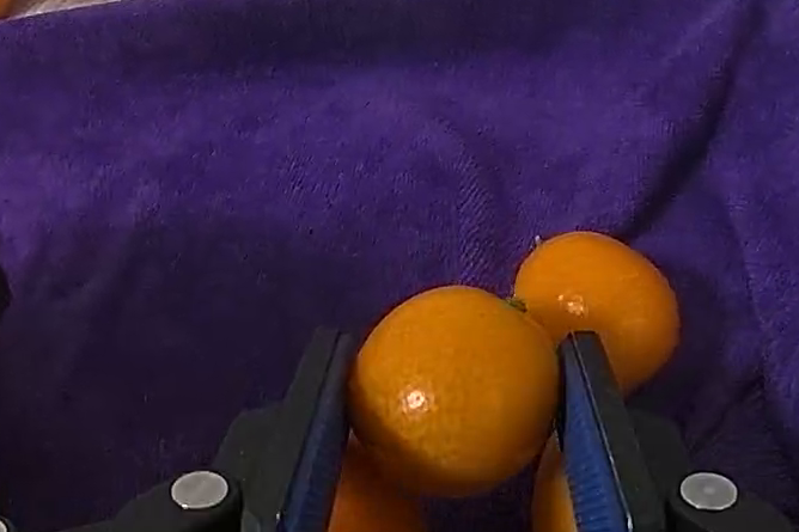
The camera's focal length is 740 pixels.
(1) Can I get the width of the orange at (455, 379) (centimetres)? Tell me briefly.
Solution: About 3.1 cm across.
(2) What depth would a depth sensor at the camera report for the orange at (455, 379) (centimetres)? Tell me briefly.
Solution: 10.2 cm or so.
